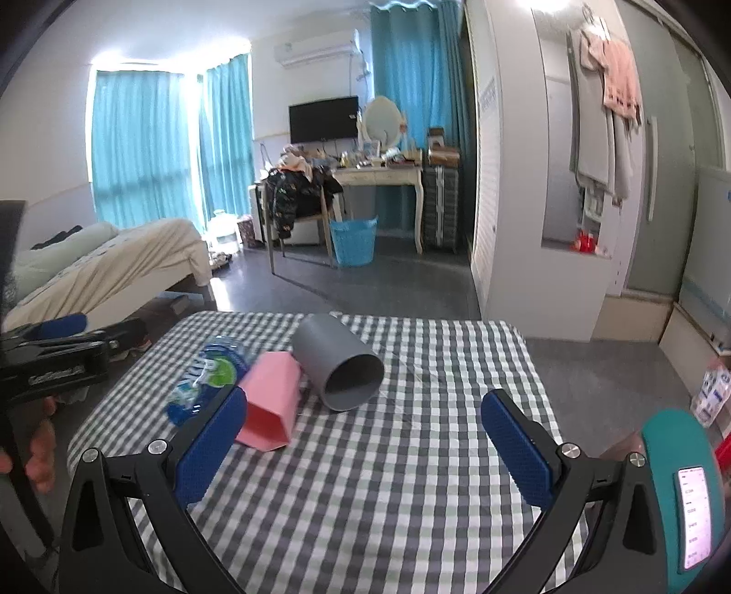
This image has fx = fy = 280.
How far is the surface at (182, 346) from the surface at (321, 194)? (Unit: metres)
1.62 m
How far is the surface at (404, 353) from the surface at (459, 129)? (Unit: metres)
2.46 m
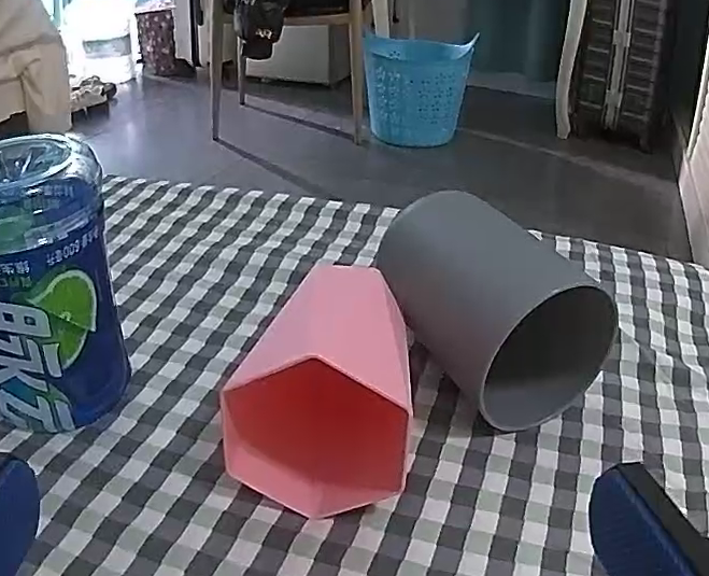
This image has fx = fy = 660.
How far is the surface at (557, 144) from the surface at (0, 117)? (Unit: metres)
1.71 m
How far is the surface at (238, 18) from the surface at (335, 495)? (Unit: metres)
1.68 m
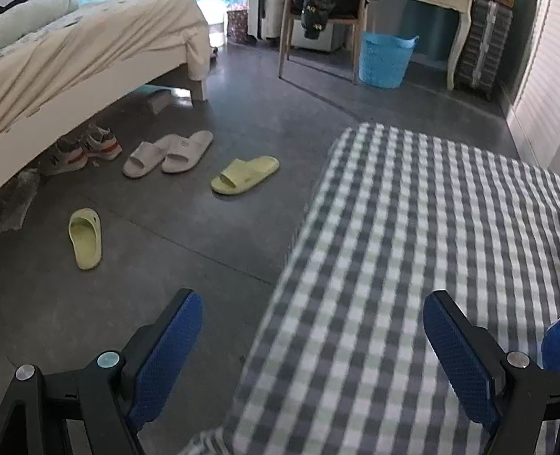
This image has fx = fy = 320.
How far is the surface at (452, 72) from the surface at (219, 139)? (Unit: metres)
1.68 m
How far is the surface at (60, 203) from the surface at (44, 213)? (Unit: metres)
0.08 m
